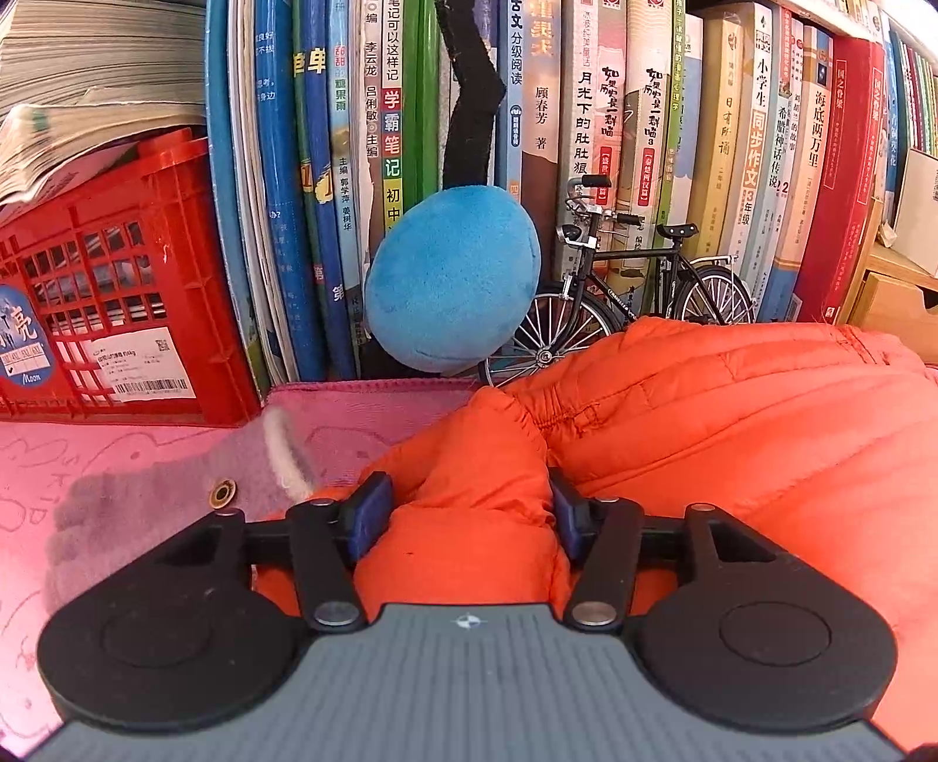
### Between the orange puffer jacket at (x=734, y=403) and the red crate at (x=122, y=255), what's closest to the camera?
The orange puffer jacket, by the look of it.

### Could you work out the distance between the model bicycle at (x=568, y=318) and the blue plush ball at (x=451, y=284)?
Around 6.5 cm, point to point.

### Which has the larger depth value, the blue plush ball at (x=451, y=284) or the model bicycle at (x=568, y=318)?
Looks like the model bicycle.

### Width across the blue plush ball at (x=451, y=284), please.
That'd be about 7.6 cm.

